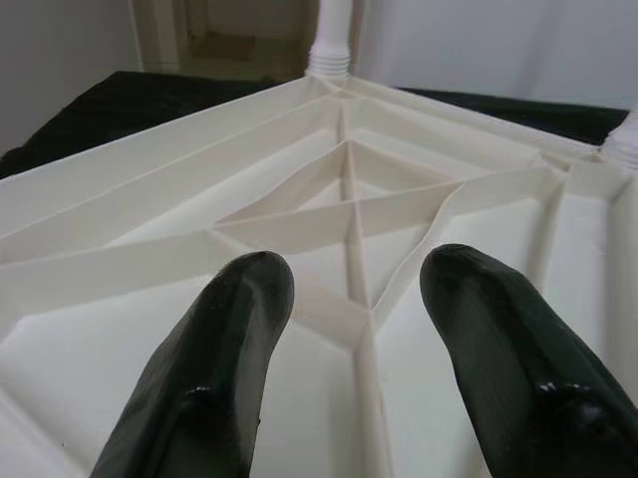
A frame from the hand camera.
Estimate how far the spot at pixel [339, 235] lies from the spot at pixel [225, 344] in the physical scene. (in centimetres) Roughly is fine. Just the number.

16

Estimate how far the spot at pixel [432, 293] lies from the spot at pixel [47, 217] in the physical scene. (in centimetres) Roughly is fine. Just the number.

18

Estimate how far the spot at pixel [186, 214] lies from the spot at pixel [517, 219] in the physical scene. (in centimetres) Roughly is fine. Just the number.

20

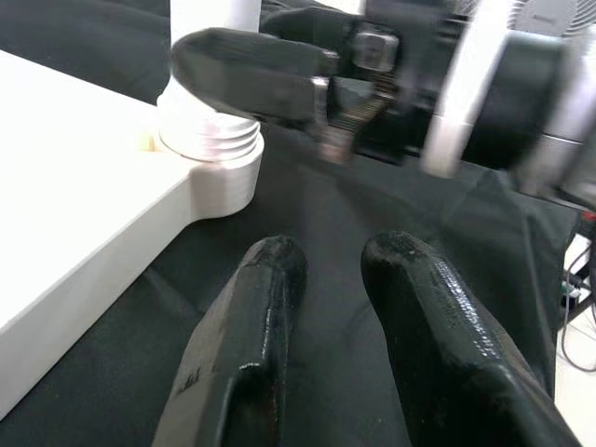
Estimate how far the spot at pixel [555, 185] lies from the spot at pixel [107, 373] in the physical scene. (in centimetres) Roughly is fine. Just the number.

16

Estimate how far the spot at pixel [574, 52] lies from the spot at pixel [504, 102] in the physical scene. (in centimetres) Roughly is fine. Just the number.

2

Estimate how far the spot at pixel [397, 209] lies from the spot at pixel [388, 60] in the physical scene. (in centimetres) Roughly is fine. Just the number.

14

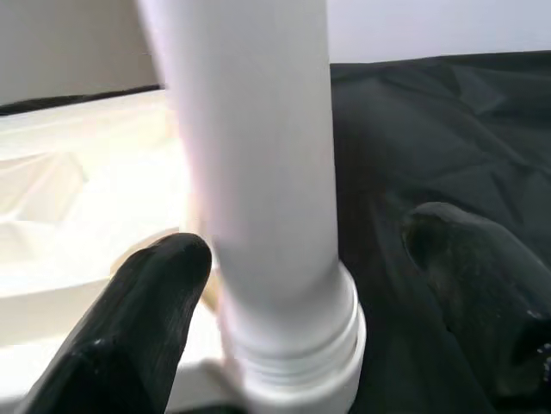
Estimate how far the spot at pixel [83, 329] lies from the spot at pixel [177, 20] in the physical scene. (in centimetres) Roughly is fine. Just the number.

6

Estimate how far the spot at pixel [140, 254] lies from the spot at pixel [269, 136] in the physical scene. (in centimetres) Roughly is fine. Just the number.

4

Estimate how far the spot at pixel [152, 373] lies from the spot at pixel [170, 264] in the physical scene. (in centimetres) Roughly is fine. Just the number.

2

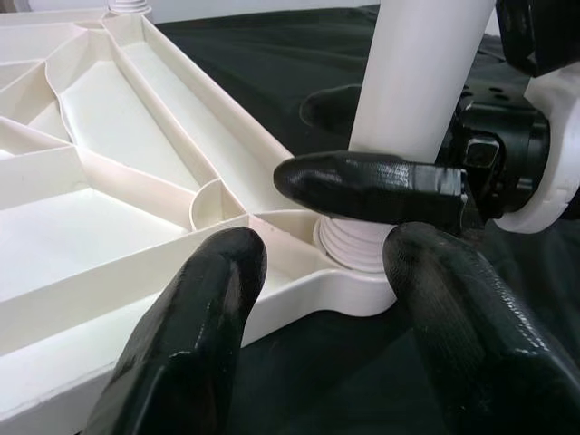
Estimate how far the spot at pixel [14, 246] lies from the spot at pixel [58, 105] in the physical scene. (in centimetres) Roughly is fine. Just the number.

12

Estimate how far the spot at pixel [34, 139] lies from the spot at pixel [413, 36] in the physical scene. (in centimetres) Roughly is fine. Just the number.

17

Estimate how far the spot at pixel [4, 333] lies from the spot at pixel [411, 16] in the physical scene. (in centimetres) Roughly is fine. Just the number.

14

